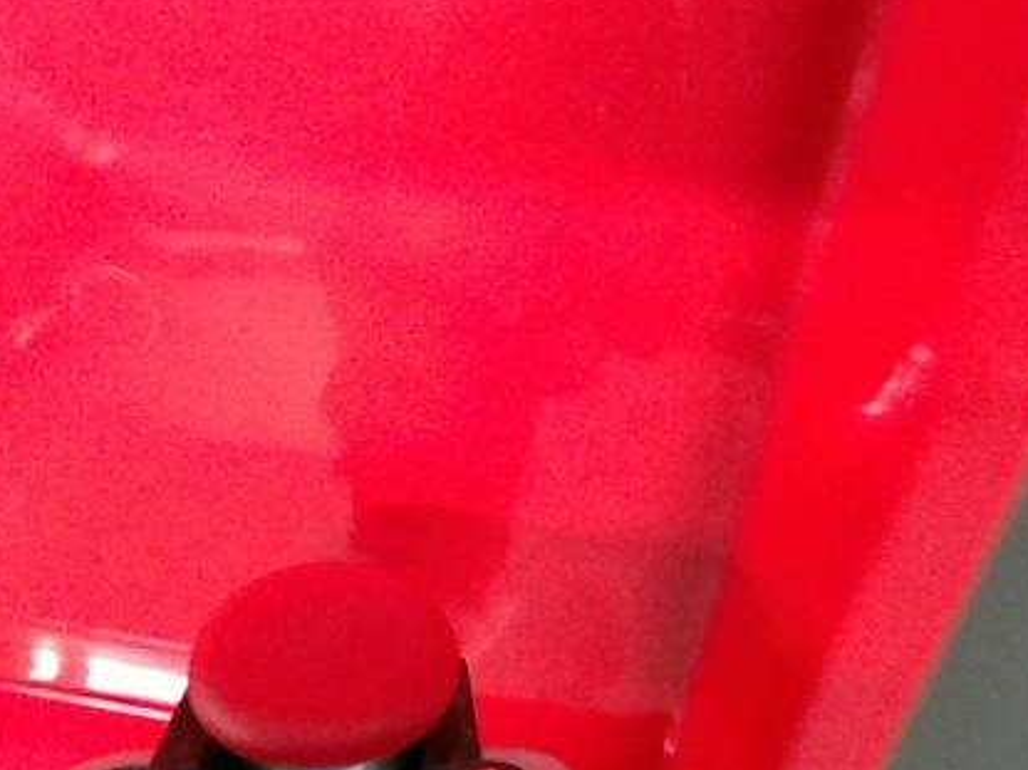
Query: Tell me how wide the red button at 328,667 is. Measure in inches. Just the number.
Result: 1.5
